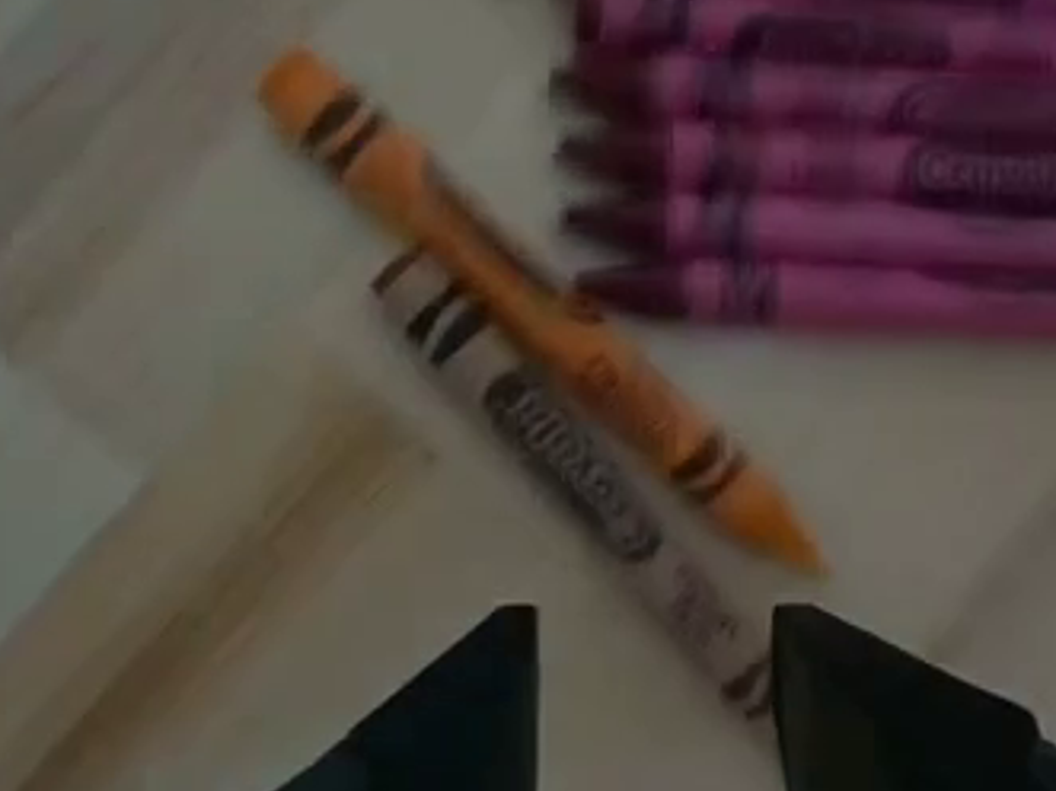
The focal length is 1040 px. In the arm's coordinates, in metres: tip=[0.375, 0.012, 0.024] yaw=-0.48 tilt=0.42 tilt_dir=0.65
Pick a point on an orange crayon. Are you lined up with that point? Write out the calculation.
Orange crayon: pixel (540, 314)
Going straight down, the gripper lands at: (613, 631)
Gap right in the image ≈ -0.011 m
Gap up in the image ≈ 0.041 m
Image right, in the arm's axes = (cos(yaw), sin(yaw)) = (cos(-0.48), sin(-0.48)) = (0.887, -0.462)
Image up, in the arm's axes = (-sin(yaw), cos(yaw)) = (0.462, 0.887)
Move = gap right · image right + gap up · image up = -0.011 · (0.887, -0.462) + 0.041 · (0.462, 0.887) = (0.009, 0.041) m
Goal = tip + move = (0.375, 0.012) + (0.009, 0.041) = (0.384, 0.053) m
Length of the move = √(0.009² + 0.041²) = 0.042 m
Lined up (within 0.02 m)? 0.042 ≥ 0.02, so no
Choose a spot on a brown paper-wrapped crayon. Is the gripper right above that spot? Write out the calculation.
Brown paper-wrapped crayon: pixel (569, 486)
Going straight down, the gripper lands at: (613, 631)
Gap right in the image ≈ -0.007 m
Gap up in the image ≈ 0.019 m
Image right, in the arm's axes = (cos(yaw), sin(yaw)) = (cos(-0.48), sin(-0.48)) = (0.887, -0.462)
Image up, in the arm's axes = (-sin(yaw), cos(yaw)) = (0.462, 0.887)
Move = gap right · image right + gap up · image up = -0.007 · (0.887, -0.462) + 0.019 · (0.462, 0.887) = (0.003, 0.020) m
Goal = tip + move = (0.375, 0.012) + (0.003, 0.020) = (0.378, 0.032) m
Length of the move = √(0.003² + 0.020²) = 0.02022 m
Lined up (within 0.02 m)? 0.02022 ≥ 0.02, so no
